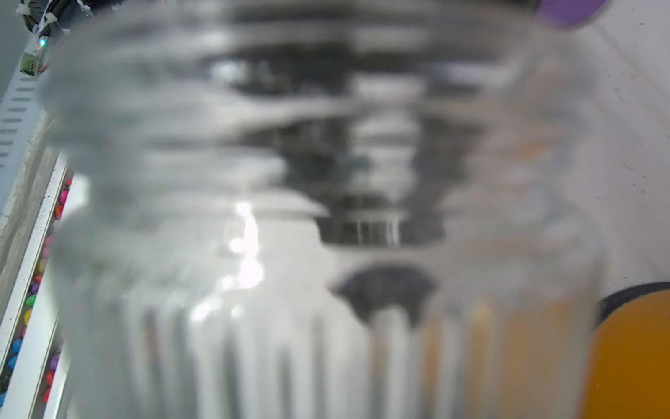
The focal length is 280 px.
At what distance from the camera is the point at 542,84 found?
263 mm

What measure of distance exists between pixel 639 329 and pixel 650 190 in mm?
131

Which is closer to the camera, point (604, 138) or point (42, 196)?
point (42, 196)

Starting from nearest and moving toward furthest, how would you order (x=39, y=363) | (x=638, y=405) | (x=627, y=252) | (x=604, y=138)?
(x=638, y=405) < (x=39, y=363) < (x=627, y=252) < (x=604, y=138)

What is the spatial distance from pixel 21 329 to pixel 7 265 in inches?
1.98

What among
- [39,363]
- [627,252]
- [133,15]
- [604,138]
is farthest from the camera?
[133,15]

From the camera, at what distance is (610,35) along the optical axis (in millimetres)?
289

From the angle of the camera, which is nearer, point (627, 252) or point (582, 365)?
point (582, 365)

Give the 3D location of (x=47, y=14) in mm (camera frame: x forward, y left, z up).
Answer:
(279, 299, 188)

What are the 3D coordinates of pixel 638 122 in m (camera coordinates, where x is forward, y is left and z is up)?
(0.257, -0.262, 0.070)

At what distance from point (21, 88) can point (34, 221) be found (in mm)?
137

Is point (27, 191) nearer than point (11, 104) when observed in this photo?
Yes

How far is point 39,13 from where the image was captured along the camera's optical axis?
0.287m

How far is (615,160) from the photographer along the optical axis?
24.5cm

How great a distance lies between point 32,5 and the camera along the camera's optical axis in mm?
291

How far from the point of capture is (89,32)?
10.78 inches

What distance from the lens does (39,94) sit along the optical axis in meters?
0.256

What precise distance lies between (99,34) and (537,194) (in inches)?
16.94

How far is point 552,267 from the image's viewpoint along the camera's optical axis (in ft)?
0.710

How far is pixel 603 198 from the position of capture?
234 mm

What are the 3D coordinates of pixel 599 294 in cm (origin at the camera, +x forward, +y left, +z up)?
(20.9, -18.7, -5.7)

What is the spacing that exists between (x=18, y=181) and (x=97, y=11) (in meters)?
0.175

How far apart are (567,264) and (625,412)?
97 mm
